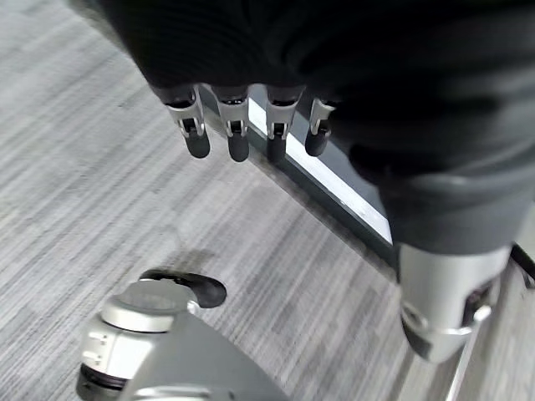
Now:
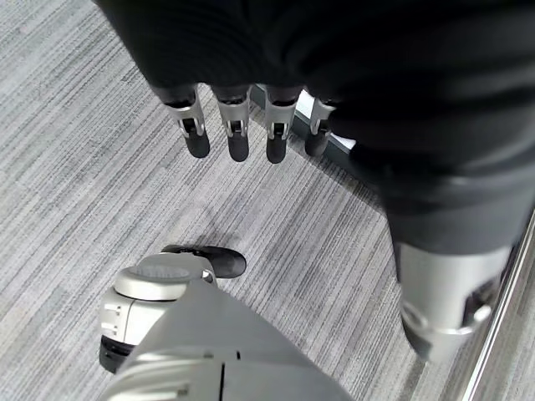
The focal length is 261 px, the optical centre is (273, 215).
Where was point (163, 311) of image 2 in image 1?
[151, 343]
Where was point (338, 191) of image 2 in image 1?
[318, 228]
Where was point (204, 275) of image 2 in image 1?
[189, 306]
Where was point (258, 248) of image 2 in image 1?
[240, 279]
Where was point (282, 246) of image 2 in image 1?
[263, 278]
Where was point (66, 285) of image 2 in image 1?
[34, 305]
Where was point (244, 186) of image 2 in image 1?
[230, 216]
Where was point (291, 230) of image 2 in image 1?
[273, 263]
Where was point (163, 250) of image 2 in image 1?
[143, 275]
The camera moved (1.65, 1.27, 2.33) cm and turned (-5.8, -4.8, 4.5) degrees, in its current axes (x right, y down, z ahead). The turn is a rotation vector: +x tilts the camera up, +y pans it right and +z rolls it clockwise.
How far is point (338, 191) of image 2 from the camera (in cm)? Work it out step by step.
Same point in image 1: (318, 228)
Lens distortion: small
Without the rotation = (318, 228) rotated by (5.8, 4.8, -4.5) degrees = (341, 197)
Disparity in y = 197 - 191 = 6 px, too small to triangulate
Depth by eye ≈ 68.7 cm
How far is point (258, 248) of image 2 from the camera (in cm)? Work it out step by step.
Same point in image 1: (240, 279)
Lens distortion: small
Without the rotation = (240, 279) rotated by (5.8, 4.8, -4.5) degrees = (266, 253)
Disparity in x = 266 - 258 = 8 px, too small to triangulate
Depth by eye ≈ 61.7 cm
